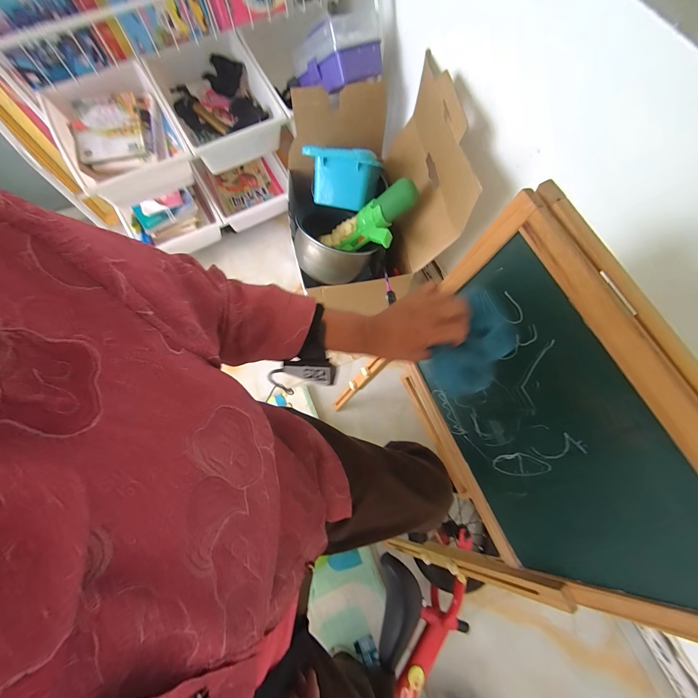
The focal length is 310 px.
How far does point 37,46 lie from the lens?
61.9 cm

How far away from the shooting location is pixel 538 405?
0.370m

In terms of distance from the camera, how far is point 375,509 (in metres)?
0.467

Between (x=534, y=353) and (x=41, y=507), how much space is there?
1.350 feet

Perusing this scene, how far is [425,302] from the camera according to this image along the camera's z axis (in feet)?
1.213

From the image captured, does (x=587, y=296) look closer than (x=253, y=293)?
Yes

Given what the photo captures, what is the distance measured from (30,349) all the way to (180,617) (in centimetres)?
15.5

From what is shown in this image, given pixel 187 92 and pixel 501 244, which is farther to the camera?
pixel 187 92

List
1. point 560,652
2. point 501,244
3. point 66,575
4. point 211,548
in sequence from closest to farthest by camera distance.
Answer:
point 66,575 → point 211,548 → point 501,244 → point 560,652

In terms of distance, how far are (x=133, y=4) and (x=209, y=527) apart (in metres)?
0.994

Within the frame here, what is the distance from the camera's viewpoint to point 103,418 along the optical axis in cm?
16.4

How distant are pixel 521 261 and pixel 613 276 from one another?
8.4 centimetres

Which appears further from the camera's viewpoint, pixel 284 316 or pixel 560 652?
pixel 560 652

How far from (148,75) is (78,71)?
166 millimetres

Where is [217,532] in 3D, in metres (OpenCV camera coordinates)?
(-0.087, 0.121, 0.202)

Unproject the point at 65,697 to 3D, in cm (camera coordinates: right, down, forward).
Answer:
(-11.1, 13.6, 11.9)

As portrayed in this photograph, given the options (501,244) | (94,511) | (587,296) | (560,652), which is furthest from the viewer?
(560,652)

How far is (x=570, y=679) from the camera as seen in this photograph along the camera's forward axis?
78.8cm

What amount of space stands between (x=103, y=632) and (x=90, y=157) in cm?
110.5

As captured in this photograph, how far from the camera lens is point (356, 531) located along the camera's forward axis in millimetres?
483

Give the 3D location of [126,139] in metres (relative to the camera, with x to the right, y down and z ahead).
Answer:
(-0.597, -0.562, 0.820)

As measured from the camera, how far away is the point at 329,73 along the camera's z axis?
2.755 ft

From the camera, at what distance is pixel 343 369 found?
42.92 inches
